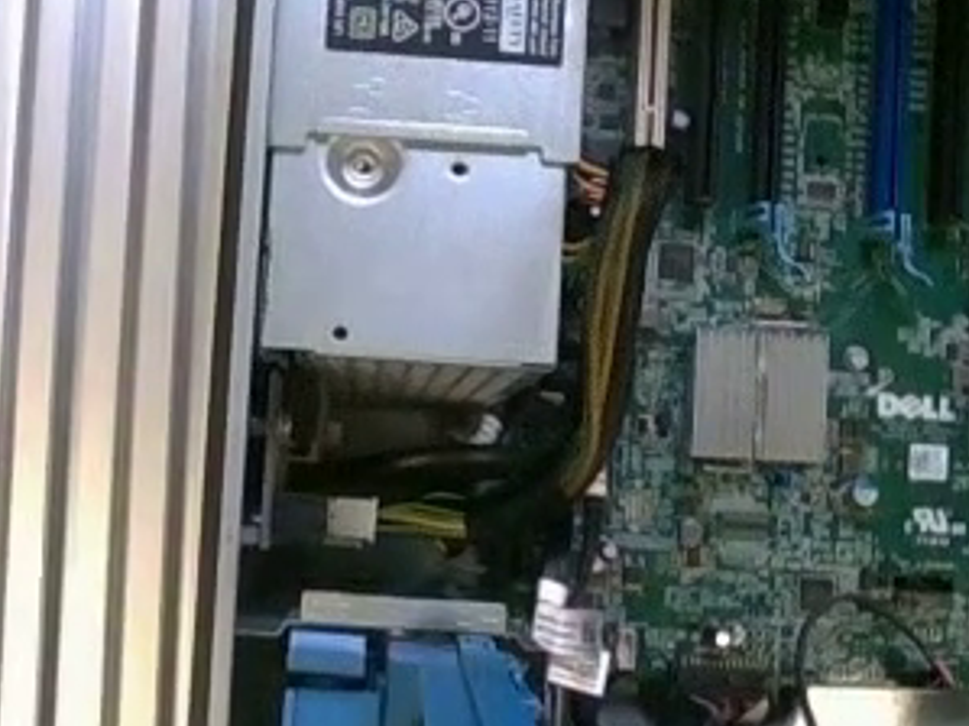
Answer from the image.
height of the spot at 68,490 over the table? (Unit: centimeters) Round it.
0 cm.
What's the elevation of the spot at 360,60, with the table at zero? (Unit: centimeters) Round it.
16 cm.
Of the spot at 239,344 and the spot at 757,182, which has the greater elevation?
The spot at 239,344.
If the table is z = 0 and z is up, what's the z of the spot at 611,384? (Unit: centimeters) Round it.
9 cm.
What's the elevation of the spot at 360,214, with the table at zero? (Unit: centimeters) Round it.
16 cm.
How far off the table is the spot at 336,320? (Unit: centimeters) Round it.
16 cm.
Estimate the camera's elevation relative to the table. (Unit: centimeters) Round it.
42 cm.
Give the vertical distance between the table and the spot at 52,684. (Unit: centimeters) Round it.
0 cm.
